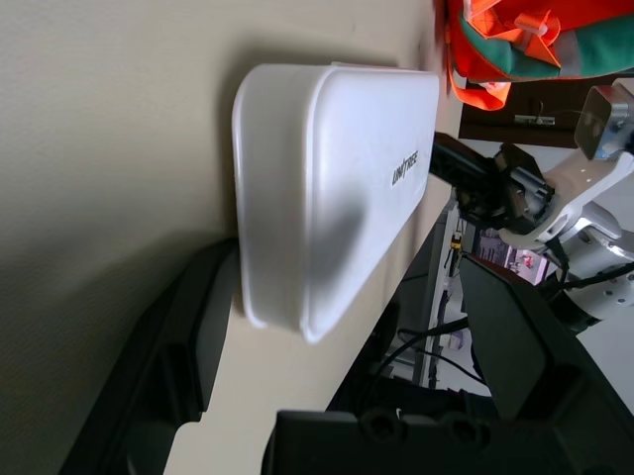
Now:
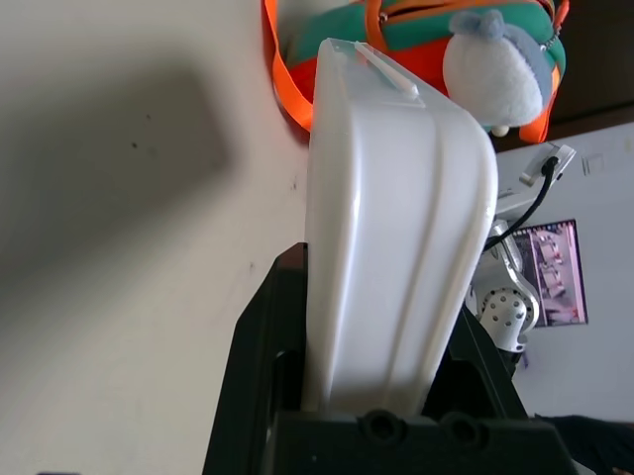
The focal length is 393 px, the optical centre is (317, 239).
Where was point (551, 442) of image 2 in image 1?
on the gripper
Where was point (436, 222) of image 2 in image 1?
moved
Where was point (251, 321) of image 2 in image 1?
on the gripper
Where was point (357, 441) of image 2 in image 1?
on the gripper
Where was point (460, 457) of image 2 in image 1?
on the gripper
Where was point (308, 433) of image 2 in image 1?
on the gripper
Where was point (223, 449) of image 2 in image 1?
on the gripper
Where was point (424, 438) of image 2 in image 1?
on the gripper
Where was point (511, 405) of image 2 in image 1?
on the gripper
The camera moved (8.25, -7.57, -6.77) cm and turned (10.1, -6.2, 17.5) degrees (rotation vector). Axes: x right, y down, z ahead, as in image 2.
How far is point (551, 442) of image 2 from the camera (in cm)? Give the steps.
In image 1: it moves with the camera, so can't triangulate
Depth by eye ≈ 6.1 cm
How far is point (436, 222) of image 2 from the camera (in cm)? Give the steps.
In image 1: it moved, so can't triangulate
Depth by eye ≈ 6.5 cm
